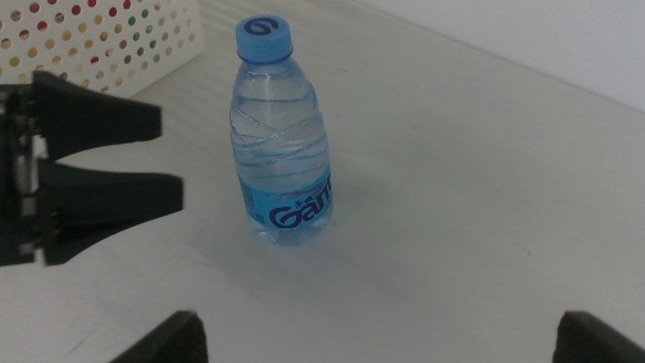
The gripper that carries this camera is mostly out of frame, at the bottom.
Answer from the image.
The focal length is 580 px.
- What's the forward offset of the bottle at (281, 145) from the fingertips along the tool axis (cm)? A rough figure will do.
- That'd be 25cm.
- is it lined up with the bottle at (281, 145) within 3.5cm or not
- No
